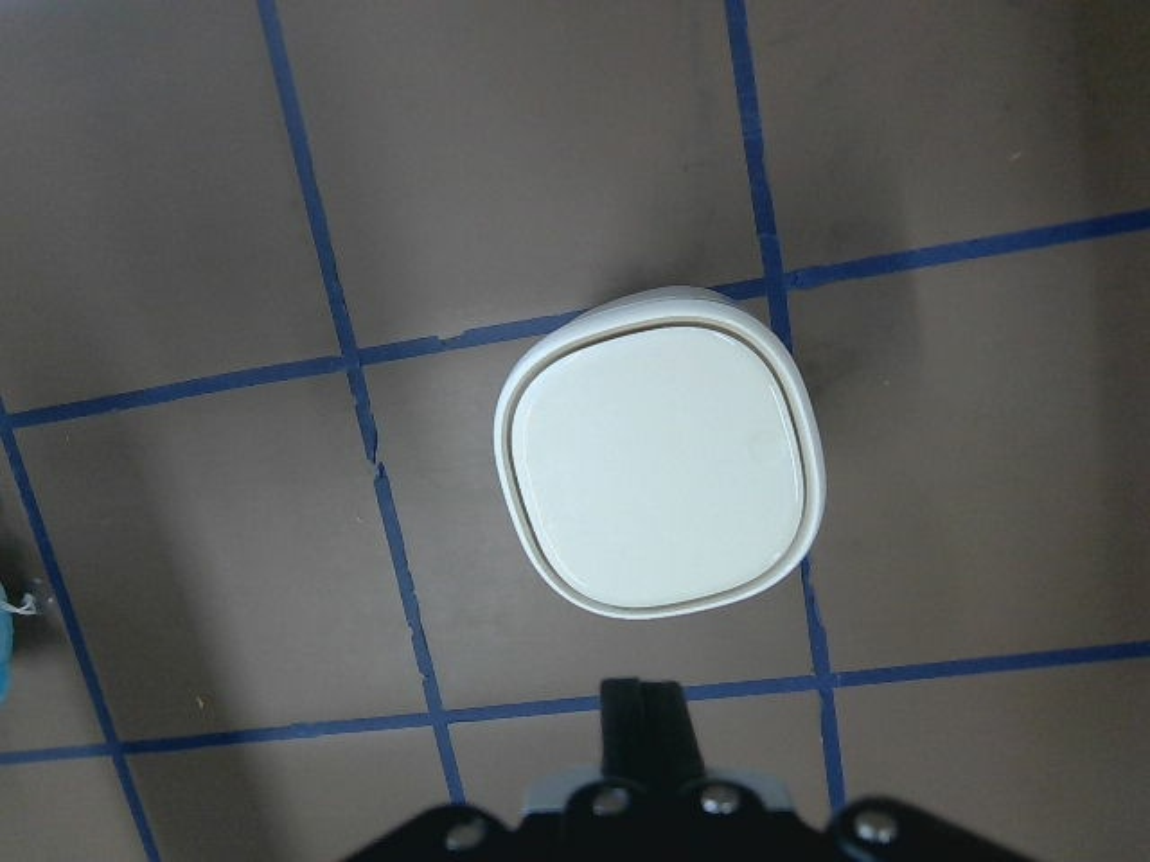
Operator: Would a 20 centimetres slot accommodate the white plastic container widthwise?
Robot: yes
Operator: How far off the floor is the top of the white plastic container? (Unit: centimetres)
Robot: It reaches 13.5 centimetres.
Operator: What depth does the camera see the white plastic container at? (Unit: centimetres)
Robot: 33.8 centimetres or so.
